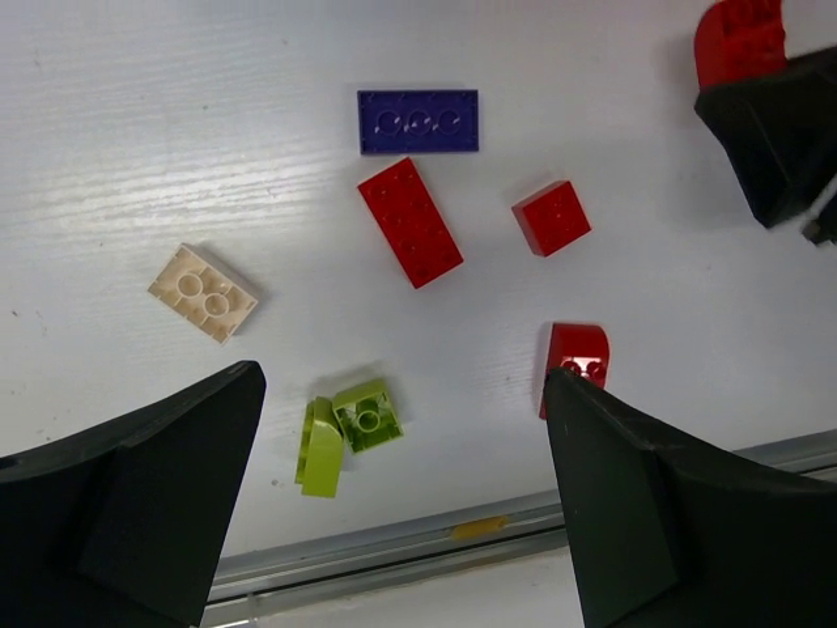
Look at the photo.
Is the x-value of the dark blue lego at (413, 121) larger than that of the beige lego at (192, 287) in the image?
Yes.
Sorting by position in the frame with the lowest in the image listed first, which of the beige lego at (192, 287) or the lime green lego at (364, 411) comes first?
The lime green lego.
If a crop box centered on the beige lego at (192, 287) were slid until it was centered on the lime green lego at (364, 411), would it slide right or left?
Right.
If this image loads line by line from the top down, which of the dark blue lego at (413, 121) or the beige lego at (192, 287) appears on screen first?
The dark blue lego.
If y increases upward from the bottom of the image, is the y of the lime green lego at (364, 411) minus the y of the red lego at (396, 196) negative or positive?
Negative.
